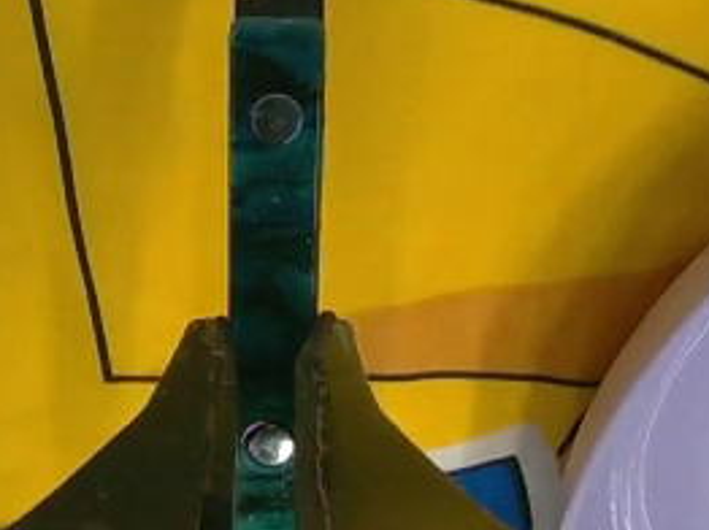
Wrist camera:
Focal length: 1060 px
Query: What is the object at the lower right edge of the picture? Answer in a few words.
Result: a pale purple object with a curved rim, like a dish
Query: The spot @ 277,101 to pixel 564,177, how far? Reply in plain English.
Result: The direct distance between the spot @ 277,101 and pixel 564,177 works out to 0.085 meters.
Query: How far is pixel 277,463 located from pixel 442,279? Reply in plain English.
Result: The distance separating pixel 277,463 and pixel 442,279 is roughly 0.113 meters.
Query: Tell which is farther away: pixel 44,434 or the spot @ 277,101. Reply in plain English.
Result: Looking at pixel 44,434 and the spot @ 277,101, the one further back is pixel 44,434.
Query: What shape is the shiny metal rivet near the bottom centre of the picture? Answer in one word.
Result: round
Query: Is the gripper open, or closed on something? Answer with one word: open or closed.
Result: closed
Query: Which sits in front relative to the camera, pixel 174,504 or pixel 691,242? Reply in plain English.
Result: Of pixel 691,242 and pixel 174,504, the one nearer the lens is pixel 174,504.
